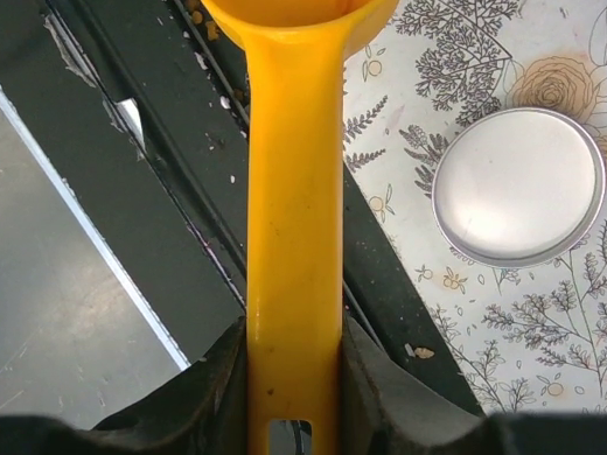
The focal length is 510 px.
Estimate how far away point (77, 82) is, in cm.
29.5
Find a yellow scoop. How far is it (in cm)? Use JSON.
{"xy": [301, 20], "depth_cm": 12.2}
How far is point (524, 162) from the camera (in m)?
0.265
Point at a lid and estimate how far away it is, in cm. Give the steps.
Location: (517, 193)
Endpoints: (433, 188), (604, 188)
Apparent span = 604 − 433 = 171 px
Real span ≈ 8.6 cm
Depth = focal length × real span / apparent span = 510 × 8.6 / 171 = 25.6 cm
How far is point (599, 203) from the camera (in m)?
0.261
